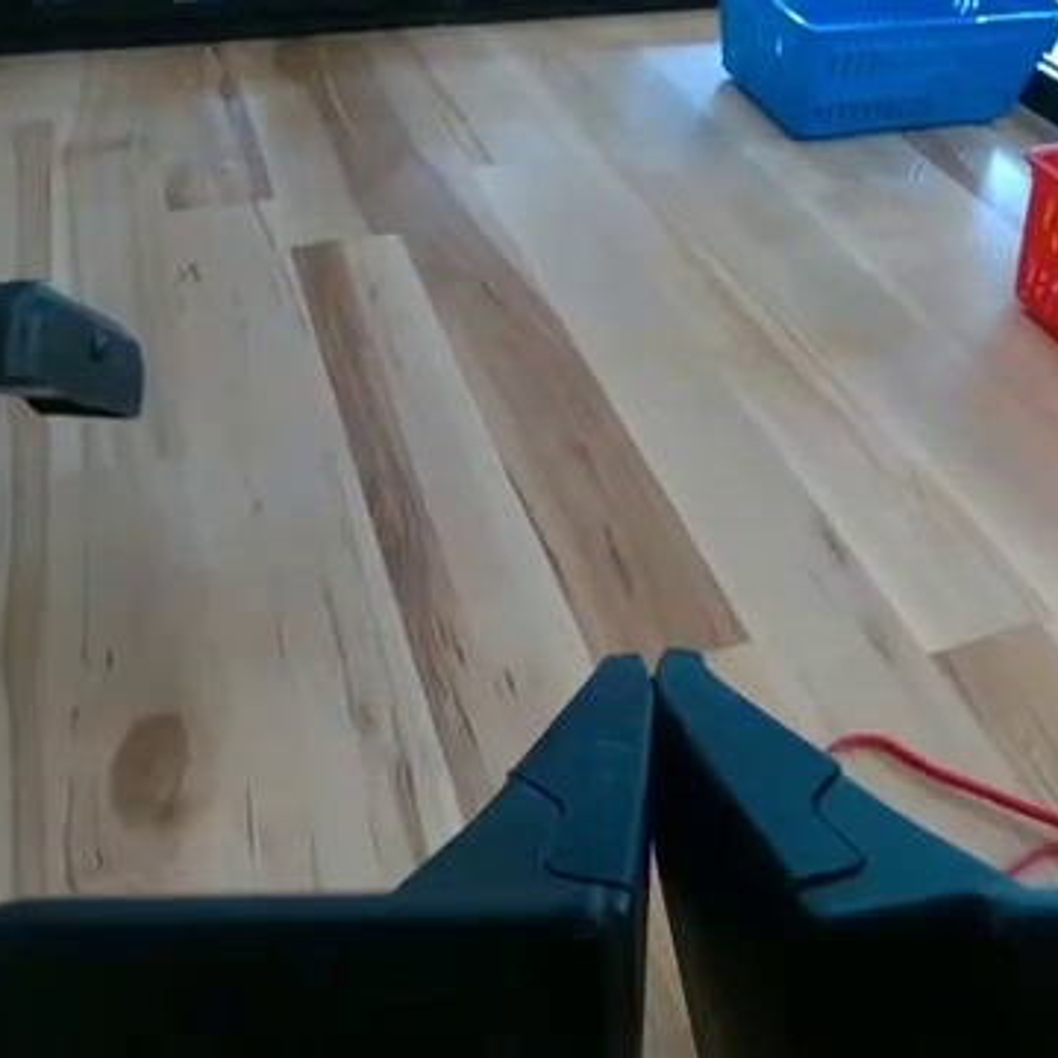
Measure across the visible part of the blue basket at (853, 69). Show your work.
Actual size ≈ 15.3 cm
Opposite edges: (727, 69), (1033, 69)
Size in the image = 1033 - 727 = 306 px
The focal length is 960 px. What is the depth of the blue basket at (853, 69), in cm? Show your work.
Distance = focal length * actual size / size in the image = 960 * 15.3 / 306 = 48.0 cm
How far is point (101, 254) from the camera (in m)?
0.37
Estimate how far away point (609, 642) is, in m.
0.26
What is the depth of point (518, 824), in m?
0.07
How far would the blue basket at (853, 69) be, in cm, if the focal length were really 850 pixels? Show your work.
Distance = focal length * actual size / size in the image = 850 * 15.3 / 306 = 42.5 cm
